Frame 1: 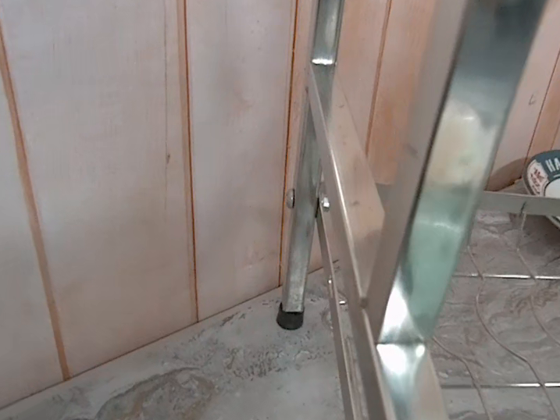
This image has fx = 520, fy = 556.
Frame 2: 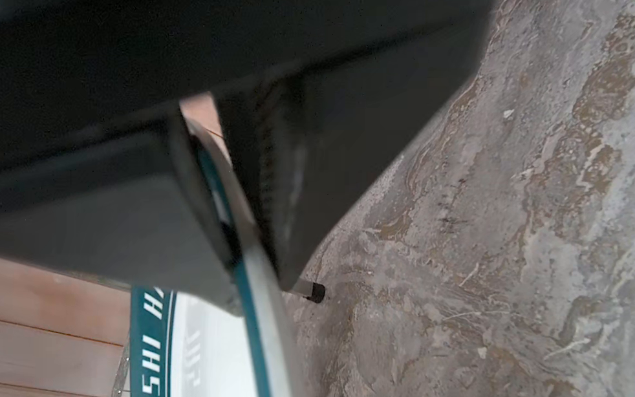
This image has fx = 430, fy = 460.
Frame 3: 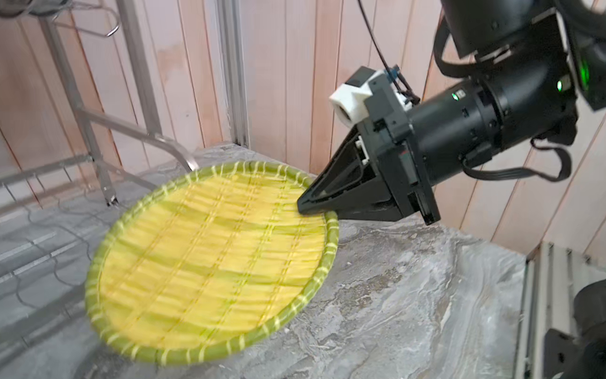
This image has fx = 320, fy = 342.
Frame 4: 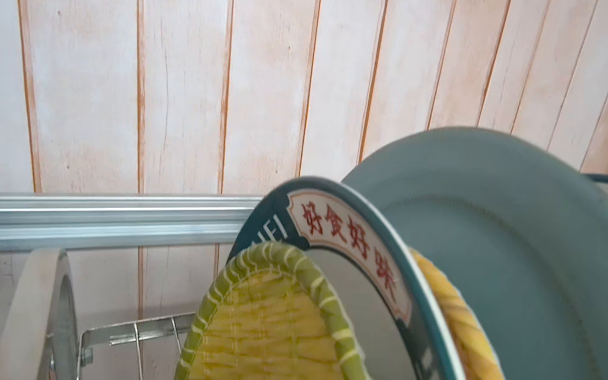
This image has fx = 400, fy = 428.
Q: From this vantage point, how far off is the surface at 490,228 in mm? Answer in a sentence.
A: As far as I can tell, the surface at 490,228 is 162 mm from the camera.
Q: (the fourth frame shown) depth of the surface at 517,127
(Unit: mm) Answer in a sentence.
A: The z-distance from the camera to the surface at 517,127 is 463 mm.
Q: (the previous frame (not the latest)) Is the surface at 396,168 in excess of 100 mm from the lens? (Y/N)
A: Y
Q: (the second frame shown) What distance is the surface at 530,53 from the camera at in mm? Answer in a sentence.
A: The surface at 530,53 is at a depth of 292 mm.
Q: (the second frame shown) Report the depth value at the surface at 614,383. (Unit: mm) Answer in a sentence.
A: From where the picture was taken, the surface at 614,383 is about 184 mm away.
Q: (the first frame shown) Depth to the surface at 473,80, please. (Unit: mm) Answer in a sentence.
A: Measured from the camera, the surface at 473,80 is 70 mm away.
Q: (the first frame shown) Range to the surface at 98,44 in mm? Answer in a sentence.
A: In camera coordinates, the surface at 98,44 has a depth of 240 mm.
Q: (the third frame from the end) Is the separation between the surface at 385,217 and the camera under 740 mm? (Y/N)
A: Y
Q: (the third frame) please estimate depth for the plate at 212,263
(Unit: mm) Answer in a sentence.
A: Relative to the camera, the plate at 212,263 sits at a depth of 239 mm.
